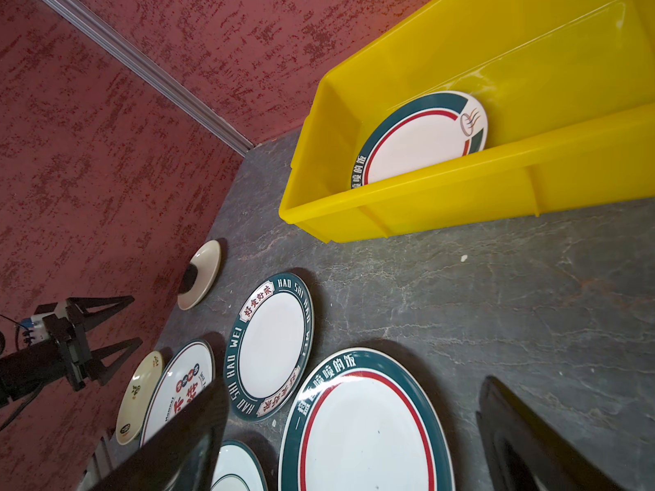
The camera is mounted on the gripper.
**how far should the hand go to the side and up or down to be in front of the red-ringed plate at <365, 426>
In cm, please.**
Right by 1.5 cm / down by 17.4 cm.

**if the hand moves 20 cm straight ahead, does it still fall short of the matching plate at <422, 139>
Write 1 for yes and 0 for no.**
1

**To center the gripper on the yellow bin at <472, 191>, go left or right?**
Right.

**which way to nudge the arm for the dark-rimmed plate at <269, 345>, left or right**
Left.

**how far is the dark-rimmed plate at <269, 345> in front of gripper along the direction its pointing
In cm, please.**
22.4 cm.

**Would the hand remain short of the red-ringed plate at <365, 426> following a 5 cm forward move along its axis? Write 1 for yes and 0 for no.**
1

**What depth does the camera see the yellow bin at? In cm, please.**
23.4 cm.

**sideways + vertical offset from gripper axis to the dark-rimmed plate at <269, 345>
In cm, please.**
Left by 11.5 cm / down by 21.1 cm.

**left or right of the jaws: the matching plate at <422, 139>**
Right.

